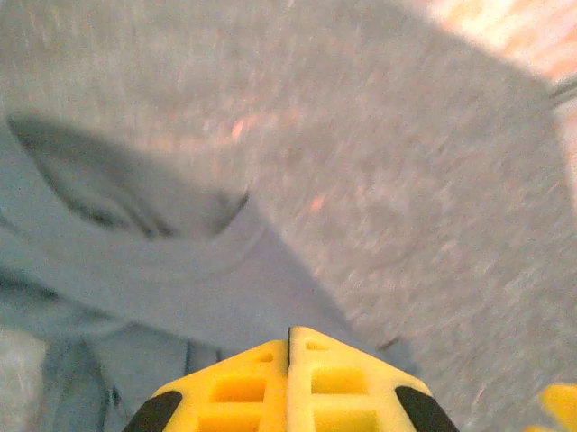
> Looking at this photo, would you say the point at (246, 237) is nearer to the camera than the point at (310, 104)?
(A) Yes (B) No
A
> Camera-wise, the point at (310, 362) or the point at (416, 221), which is closer?
(A) the point at (416, 221) (B) the point at (310, 362)
B
> I want to know how far the point at (13, 356) is from the camera.
(A) 42 centimetres (B) 8 centimetres (C) 24 centimetres (D) 13 centimetres
C
